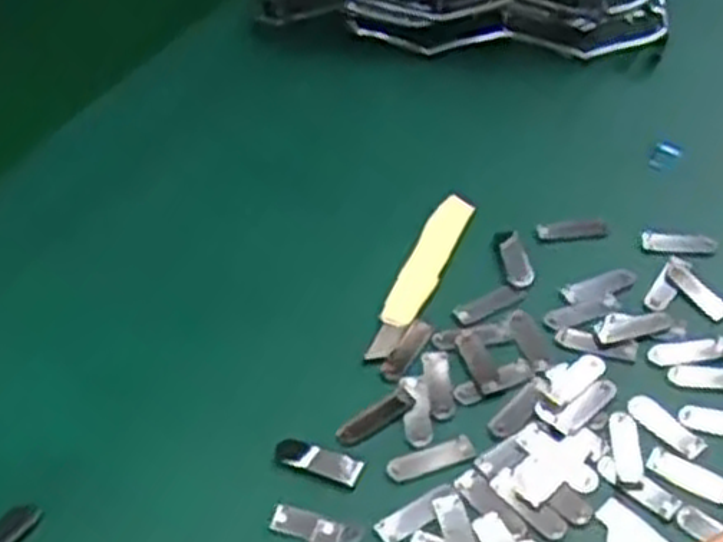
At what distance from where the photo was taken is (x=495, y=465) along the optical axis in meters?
0.33

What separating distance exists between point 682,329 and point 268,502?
0.15m

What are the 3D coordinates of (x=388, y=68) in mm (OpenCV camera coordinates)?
(12, -92, 469)

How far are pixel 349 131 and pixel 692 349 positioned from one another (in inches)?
6.84

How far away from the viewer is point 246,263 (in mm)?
393

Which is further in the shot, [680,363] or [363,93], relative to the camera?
[363,93]

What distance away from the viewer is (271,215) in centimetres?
41.2

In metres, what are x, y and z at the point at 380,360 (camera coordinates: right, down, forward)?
(0.007, 0.031, 0.357)

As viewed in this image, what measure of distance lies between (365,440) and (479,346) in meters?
0.05

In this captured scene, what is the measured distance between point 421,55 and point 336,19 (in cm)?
4.2

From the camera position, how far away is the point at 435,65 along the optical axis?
46.8 cm

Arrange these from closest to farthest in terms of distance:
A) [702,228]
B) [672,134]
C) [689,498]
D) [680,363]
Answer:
[689,498]
[680,363]
[702,228]
[672,134]

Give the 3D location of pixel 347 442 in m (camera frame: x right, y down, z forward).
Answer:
(-0.004, 0.055, 0.337)

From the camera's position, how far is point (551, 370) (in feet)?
1.15

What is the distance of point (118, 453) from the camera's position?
13.38 inches

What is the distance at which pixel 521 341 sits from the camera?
35.9 cm

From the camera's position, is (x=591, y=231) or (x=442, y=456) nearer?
(x=442, y=456)

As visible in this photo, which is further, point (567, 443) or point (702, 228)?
point (702, 228)

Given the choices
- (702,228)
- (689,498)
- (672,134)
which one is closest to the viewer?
(689,498)

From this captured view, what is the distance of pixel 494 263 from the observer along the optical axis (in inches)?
15.25

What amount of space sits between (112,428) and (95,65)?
63.8 cm

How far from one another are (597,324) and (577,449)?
54 millimetres

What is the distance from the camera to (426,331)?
0.36 m
